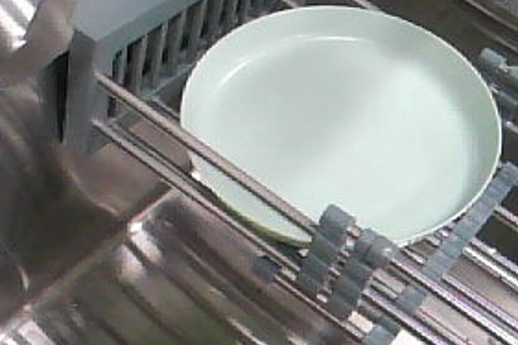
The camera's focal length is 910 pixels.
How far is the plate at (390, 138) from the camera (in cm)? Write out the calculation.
Real span ≈ 18.0 cm
Endpoints: (234, 29), (476, 198)
Apparent span = √((476 − 234)² + (198 − 29)²) = 295 px
Distance = focal length × real span ÷ apparent span = 910 × 18.0 ÷ 295 = 55.5 cm
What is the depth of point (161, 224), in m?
0.625
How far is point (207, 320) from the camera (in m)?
0.604
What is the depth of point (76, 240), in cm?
57.3
